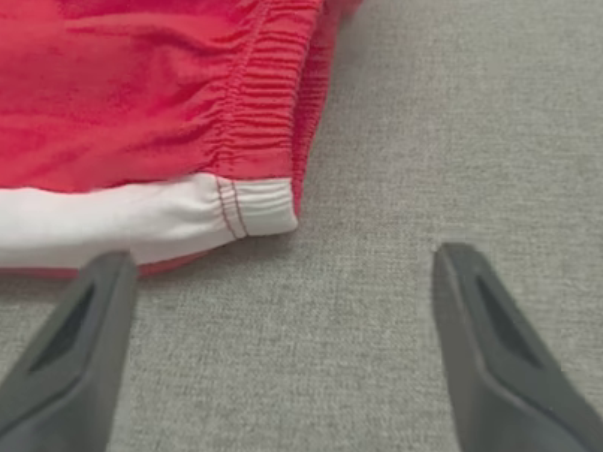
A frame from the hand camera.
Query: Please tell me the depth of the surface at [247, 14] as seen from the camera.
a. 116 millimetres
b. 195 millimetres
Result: b. 195 millimetres
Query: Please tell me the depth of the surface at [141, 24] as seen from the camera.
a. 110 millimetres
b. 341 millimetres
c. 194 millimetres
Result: c. 194 millimetres
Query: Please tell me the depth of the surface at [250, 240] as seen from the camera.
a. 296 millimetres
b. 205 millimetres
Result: b. 205 millimetres
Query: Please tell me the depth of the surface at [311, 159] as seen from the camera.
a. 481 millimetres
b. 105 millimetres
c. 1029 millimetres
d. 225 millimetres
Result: d. 225 millimetres
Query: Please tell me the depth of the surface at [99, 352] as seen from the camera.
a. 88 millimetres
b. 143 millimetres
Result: a. 88 millimetres
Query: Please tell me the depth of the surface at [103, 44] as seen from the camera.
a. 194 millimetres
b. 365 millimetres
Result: a. 194 millimetres
